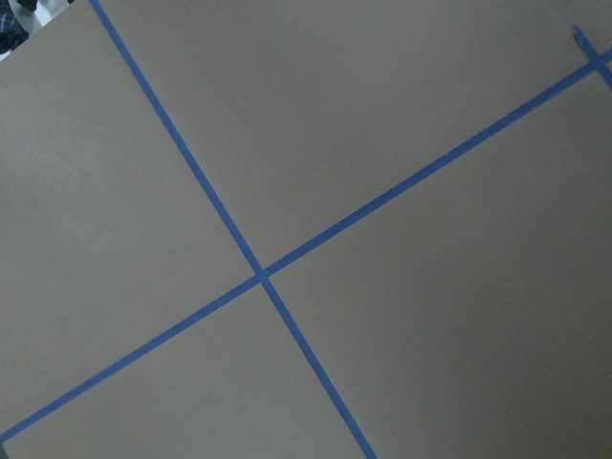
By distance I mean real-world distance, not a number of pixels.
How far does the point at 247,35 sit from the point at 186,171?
167 mm

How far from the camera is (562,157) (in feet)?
1.436

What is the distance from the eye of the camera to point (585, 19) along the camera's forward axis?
0.433 m

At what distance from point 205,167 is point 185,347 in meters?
0.208

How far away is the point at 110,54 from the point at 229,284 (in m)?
0.308

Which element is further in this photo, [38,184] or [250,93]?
[38,184]

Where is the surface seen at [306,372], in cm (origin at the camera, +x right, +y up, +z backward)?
(0.0, -15.4, -48.7)

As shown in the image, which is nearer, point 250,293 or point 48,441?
point 250,293

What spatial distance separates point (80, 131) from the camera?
536 millimetres

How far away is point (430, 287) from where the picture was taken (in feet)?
1.517

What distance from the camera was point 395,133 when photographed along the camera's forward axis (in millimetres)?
468

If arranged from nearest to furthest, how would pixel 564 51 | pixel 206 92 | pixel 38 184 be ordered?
pixel 564 51
pixel 206 92
pixel 38 184

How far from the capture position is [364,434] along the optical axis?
476 millimetres

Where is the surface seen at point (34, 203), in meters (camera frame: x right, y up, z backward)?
(-0.336, 0.036, -0.549)

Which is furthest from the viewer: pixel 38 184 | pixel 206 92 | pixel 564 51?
pixel 38 184

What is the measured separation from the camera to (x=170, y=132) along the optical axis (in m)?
0.514

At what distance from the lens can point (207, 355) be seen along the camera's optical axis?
20.02 inches

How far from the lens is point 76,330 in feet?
1.769

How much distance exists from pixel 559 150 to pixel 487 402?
0.862 ft

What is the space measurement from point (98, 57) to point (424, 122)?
389mm

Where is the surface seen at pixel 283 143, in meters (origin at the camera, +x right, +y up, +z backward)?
(-0.025, 0.097, -0.490)

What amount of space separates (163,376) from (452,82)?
45.6cm
